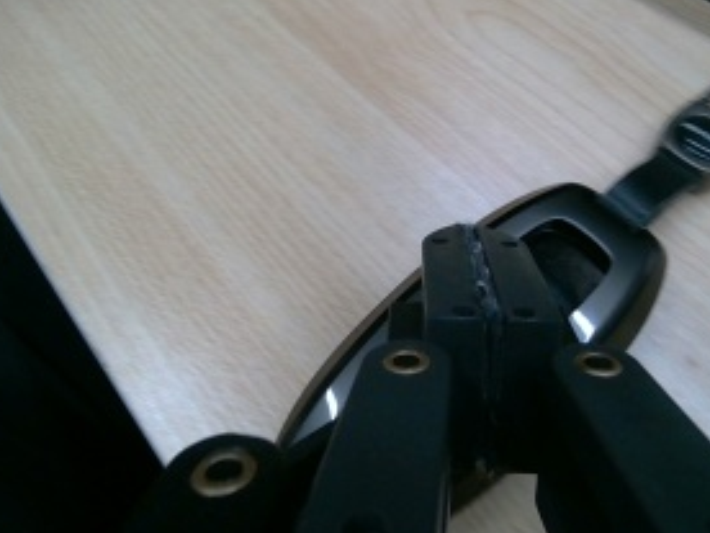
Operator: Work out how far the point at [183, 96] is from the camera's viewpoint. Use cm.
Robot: ~17 cm
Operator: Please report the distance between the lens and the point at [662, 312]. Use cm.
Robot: ~12 cm
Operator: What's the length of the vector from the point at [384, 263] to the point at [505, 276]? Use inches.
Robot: ~2 in
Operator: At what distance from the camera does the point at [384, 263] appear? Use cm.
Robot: ~13 cm
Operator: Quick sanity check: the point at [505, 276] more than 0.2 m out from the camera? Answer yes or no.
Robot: no
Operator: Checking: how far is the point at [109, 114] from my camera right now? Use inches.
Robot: ~7 in
